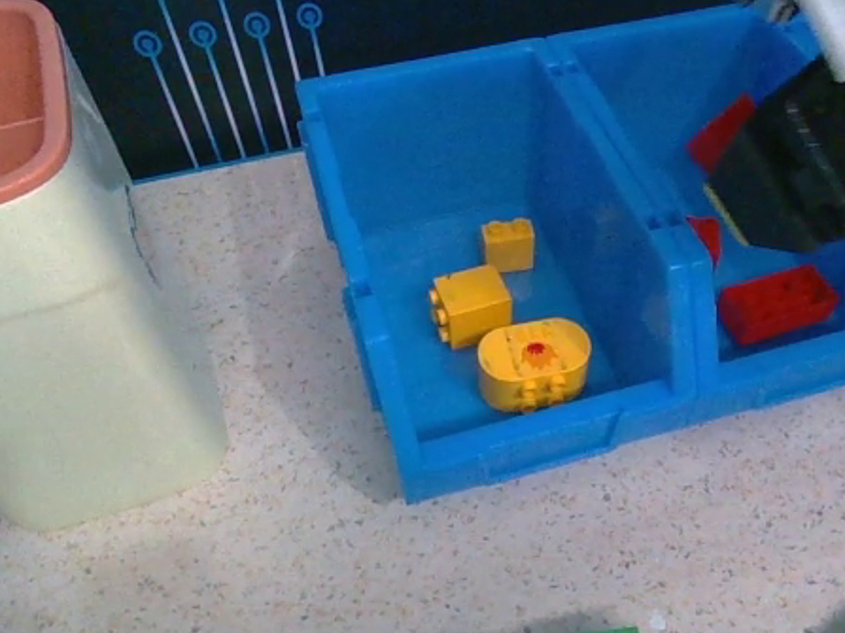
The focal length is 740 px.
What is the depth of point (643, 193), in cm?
36.4
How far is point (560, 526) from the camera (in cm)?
38.8
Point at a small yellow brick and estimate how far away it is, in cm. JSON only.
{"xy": [507, 239], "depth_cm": 46.3}
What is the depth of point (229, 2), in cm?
49.0
